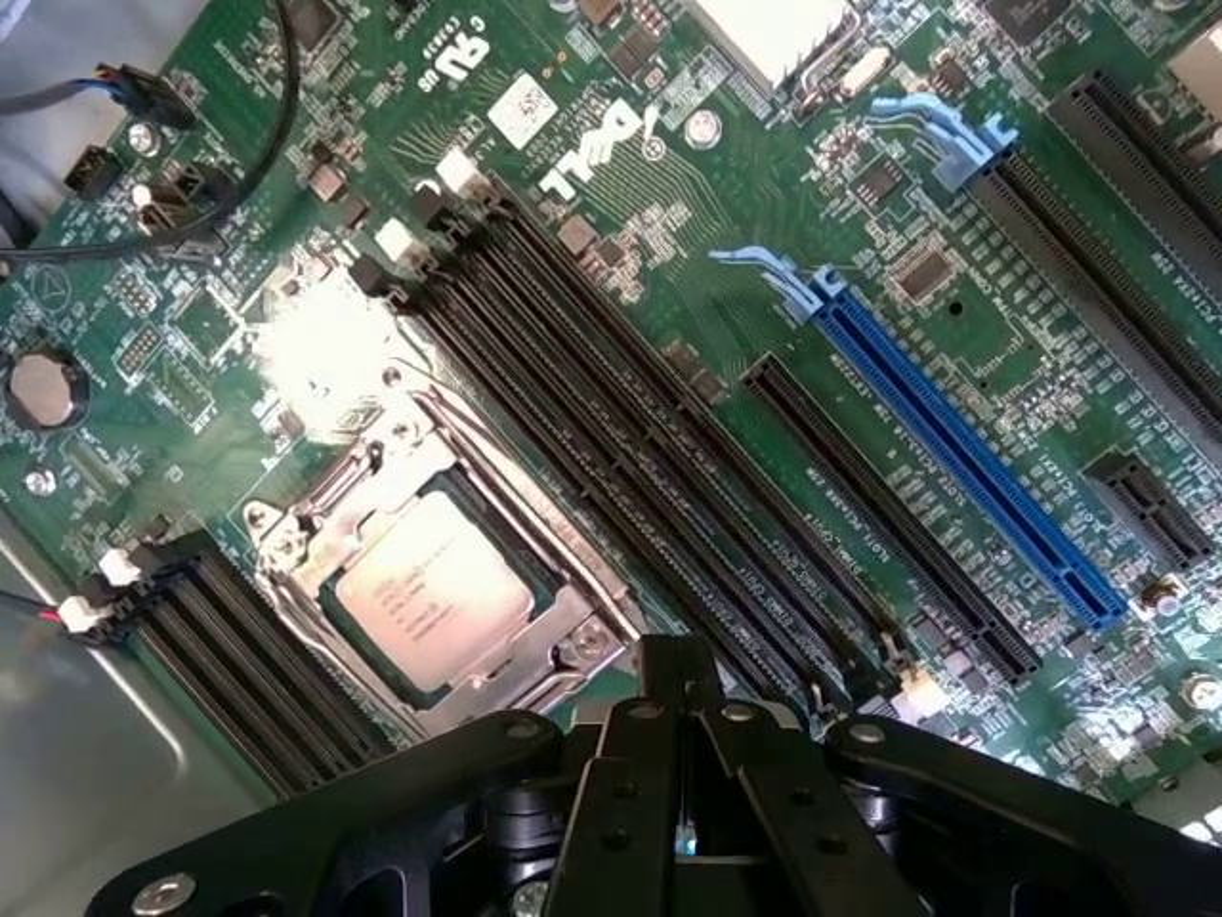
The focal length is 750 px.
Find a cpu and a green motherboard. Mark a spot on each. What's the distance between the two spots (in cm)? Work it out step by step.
Cpu: at (430, 583), depth ~ 18.6 cm
Green motherboard: at (631, 249), depth ~ 17.1 cm
Offset across the image ~ 9.3 cm
Depth offset = 18.6 - 17.1 = 1.5 cm
Total distance = sqrt(offset across the image**2 + depth offset**2) = sqrt(9.3**2 + 1.5**2) = 9.4 cm
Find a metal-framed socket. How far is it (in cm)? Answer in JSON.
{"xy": [306, 545], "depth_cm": 19.4}
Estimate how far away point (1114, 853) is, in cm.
7.8
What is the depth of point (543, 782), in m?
0.103
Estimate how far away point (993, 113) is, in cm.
15.2
